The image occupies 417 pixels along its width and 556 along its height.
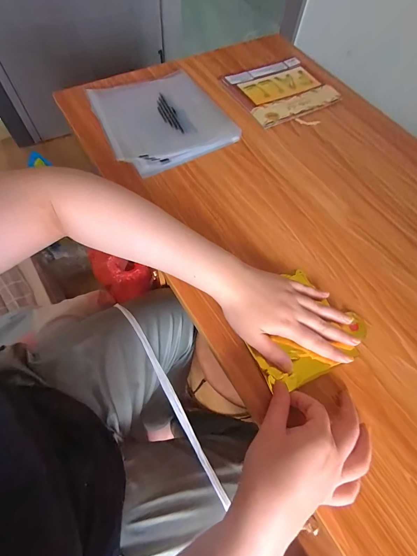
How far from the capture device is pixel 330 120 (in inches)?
20.73

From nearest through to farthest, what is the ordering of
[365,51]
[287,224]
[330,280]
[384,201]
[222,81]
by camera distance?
1. [330,280]
2. [287,224]
3. [384,201]
4. [222,81]
5. [365,51]

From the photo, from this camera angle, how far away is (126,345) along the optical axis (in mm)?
530

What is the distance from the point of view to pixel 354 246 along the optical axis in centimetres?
40.3

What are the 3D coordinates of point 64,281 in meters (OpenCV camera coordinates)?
(-0.573, 0.015, 1.094)

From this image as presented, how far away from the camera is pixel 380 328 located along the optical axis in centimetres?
35.1

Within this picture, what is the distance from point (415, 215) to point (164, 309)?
0.493 metres

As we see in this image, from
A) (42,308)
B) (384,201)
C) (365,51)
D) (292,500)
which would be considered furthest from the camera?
(365,51)

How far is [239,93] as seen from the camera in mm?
539

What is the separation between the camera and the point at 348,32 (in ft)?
2.440

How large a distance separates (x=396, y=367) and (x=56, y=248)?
1088 millimetres

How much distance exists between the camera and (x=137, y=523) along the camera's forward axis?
0.396m

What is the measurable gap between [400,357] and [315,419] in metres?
0.158

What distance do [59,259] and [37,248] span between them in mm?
840

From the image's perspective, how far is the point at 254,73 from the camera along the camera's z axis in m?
0.570

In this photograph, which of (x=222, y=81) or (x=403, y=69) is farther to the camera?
(x=403, y=69)

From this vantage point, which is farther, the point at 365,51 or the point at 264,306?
the point at 365,51

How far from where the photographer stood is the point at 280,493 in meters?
0.221

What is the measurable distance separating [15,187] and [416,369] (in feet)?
1.616

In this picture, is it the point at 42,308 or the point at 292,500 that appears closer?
the point at 292,500

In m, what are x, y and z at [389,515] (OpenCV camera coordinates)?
(0.179, 0.235, 0.270)

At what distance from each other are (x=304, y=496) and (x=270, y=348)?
0.131 m

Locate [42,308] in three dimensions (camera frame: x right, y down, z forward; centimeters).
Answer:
(-37.0, 6.9, 61.2)
